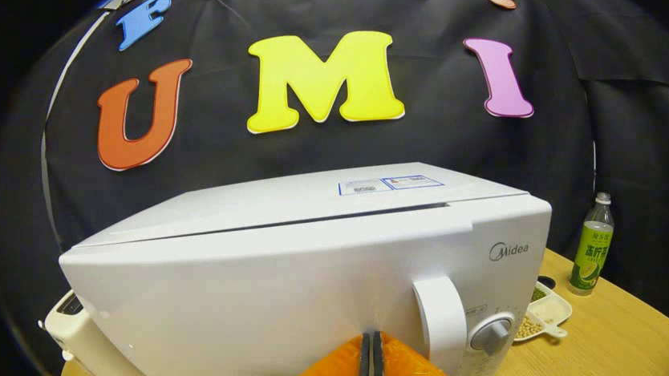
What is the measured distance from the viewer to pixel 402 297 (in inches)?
4.89

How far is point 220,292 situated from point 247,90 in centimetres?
53.6

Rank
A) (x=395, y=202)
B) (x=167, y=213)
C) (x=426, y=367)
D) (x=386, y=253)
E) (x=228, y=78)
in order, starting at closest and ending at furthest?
(x=426, y=367), (x=386, y=253), (x=395, y=202), (x=167, y=213), (x=228, y=78)

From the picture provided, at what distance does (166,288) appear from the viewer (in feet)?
0.39

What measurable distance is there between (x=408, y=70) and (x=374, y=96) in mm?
124

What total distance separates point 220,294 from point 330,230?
0.07 meters

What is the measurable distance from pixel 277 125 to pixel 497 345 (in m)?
0.56

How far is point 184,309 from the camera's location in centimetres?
12.1

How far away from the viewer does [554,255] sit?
40.6 cm

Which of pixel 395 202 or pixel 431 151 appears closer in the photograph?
pixel 395 202

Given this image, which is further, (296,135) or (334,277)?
(296,135)

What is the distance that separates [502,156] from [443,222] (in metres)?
0.59

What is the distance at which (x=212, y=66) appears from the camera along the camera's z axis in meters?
0.51

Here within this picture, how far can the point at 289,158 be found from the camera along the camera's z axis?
551mm

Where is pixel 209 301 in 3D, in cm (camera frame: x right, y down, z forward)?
(-7.4, 6.7, 11.9)

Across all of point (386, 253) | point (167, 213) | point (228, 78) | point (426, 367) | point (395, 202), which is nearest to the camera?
point (426, 367)

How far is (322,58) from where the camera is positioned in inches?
21.41

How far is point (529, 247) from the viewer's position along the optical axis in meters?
0.12

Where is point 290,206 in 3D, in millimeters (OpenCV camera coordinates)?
(-29, 13, 168)

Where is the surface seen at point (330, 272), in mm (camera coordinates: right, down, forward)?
(-3, 46, 118)

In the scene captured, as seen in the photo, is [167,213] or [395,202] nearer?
[395,202]

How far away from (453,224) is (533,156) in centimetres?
67.0

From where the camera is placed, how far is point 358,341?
0.385 feet
